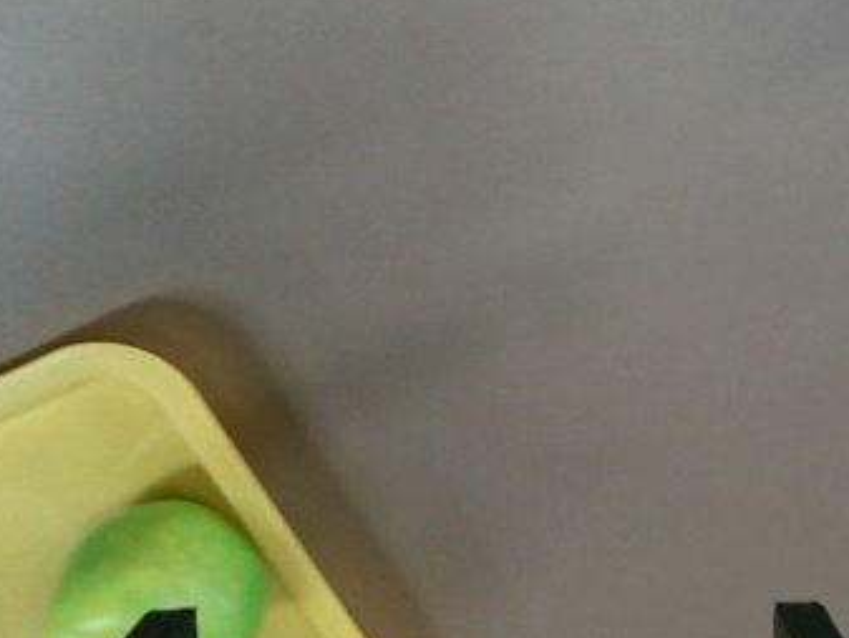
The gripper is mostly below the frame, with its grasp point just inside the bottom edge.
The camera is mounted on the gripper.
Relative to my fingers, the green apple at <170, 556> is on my left.
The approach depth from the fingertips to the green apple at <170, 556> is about 19.4cm.
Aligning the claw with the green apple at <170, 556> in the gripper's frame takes 13.1cm to the left and 7.1cm down.
